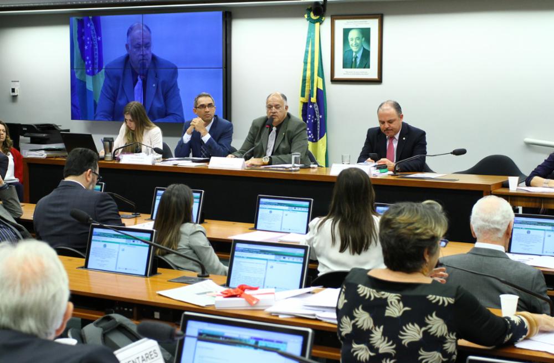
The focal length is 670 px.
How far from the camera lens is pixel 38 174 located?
22.1 ft

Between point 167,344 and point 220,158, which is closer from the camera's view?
point 167,344

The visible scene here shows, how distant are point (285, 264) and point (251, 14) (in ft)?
18.5

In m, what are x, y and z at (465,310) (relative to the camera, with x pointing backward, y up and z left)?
(-2.04, -0.39, -0.58)

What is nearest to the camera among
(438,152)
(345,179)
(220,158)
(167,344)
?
(167,344)

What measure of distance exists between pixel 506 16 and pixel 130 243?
5.14m

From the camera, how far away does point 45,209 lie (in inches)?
161

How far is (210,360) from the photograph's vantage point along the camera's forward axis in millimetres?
1924

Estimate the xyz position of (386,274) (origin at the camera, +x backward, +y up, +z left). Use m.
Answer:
(-2.12, -0.29, -0.35)

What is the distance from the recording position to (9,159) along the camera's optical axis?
6277 mm

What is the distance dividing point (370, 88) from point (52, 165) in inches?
140

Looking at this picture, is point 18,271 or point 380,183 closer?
point 18,271

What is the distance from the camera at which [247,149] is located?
6.48 m

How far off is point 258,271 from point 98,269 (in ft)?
3.09

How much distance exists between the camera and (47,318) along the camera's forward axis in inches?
57.2

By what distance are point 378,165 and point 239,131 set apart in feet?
10.8

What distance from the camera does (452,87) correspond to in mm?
7289

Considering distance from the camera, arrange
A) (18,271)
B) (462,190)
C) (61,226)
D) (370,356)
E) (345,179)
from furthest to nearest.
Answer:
(462,190) → (61,226) → (345,179) → (370,356) → (18,271)

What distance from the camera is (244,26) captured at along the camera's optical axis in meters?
8.17

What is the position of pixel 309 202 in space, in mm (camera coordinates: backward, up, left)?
(-4496, -142, -222)

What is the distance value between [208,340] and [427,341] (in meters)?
0.71

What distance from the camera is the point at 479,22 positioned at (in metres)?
7.07

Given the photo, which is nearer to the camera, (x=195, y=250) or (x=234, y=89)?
(x=195, y=250)
